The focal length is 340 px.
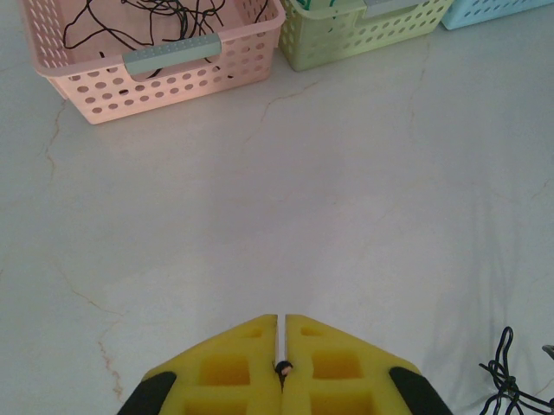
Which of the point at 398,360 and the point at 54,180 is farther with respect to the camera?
the point at 54,180

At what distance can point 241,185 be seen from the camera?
1.070ft

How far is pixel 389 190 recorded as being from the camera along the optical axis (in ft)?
1.10

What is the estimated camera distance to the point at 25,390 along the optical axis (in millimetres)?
253

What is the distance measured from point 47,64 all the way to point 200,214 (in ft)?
0.57

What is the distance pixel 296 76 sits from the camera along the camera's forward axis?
37.8 centimetres

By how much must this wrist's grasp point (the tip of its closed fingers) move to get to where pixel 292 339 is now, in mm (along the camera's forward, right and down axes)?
(-18, 2, -5)

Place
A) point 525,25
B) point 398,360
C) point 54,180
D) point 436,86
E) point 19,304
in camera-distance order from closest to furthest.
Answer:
point 398,360
point 19,304
point 54,180
point 436,86
point 525,25

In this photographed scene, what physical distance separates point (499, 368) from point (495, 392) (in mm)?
19

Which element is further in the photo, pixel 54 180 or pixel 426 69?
pixel 426 69

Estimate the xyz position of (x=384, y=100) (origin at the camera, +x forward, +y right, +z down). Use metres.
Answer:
(0.376, 0.119, -0.118)

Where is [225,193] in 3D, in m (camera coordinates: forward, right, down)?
(0.322, -0.049, -0.013)

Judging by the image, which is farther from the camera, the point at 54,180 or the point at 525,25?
the point at 525,25

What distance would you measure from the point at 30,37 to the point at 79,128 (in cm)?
8.8

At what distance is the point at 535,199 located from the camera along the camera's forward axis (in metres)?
0.35

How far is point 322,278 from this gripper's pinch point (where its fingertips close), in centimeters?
21.3

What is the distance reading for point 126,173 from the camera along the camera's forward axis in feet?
1.05

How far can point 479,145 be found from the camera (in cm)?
36.4

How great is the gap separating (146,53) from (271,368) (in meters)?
0.28

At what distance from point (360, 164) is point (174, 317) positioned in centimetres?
22.5

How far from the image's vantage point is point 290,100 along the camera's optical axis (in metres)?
0.36

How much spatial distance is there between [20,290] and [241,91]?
0.898 feet

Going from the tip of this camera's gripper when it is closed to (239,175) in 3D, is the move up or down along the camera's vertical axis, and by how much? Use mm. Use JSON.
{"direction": "up", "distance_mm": 66}

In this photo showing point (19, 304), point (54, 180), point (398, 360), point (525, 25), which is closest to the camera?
point (398, 360)

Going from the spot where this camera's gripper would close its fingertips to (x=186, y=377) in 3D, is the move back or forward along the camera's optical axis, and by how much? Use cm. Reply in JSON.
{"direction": "back", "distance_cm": 3.1}

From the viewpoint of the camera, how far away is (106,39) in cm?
36.6

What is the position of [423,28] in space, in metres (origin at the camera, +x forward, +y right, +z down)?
(0.397, 0.172, -0.211)
